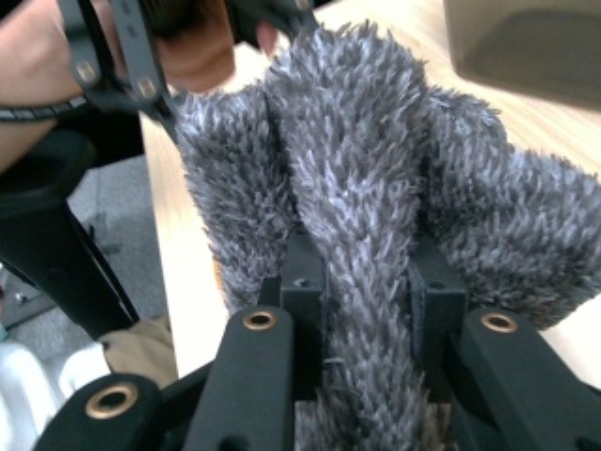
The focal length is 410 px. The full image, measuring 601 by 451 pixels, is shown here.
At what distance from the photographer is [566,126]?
277mm

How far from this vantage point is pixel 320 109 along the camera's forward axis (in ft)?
0.253

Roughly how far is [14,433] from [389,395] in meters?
0.319

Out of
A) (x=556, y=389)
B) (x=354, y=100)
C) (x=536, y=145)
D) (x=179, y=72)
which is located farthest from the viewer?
(x=536, y=145)

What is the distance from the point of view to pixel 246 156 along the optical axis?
82mm

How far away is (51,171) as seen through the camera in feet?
1.163

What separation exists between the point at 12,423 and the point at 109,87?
10.41 inches

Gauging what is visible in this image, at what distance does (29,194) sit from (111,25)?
232 mm

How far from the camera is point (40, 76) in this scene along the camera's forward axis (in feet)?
0.912

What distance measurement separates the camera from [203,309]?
267 millimetres

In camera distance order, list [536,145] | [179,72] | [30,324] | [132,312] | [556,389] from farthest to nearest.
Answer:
[30,324] → [132,312] → [536,145] → [179,72] → [556,389]

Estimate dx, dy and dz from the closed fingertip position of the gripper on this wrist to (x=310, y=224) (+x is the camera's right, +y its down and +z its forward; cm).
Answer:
(-1.1, -0.7, -2.9)

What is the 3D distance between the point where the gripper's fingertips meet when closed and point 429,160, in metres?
0.035

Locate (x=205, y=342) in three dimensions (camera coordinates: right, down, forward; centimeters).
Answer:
(-5.7, 7.1, 25.0)

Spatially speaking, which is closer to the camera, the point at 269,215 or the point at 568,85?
the point at 269,215

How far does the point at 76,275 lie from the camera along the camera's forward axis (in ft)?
1.543

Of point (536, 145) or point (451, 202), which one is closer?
point (451, 202)

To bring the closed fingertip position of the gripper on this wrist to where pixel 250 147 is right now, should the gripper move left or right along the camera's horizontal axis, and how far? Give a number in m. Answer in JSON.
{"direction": "left", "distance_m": 0.023}

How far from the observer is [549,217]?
0.265 ft

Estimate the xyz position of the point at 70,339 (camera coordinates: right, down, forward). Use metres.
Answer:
(-0.645, 0.319, 1.163)

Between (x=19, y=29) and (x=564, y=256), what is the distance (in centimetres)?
32.5

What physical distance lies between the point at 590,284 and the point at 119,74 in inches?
7.00

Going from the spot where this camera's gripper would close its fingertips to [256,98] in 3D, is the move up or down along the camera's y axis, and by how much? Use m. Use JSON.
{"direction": "up", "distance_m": 0.032}

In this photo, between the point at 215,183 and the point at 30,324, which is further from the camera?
the point at 30,324

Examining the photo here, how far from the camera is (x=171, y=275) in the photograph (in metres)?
0.294

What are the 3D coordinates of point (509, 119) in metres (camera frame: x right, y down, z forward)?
(0.156, -0.079, 0.296)

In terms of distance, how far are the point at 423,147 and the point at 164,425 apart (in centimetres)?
6.9
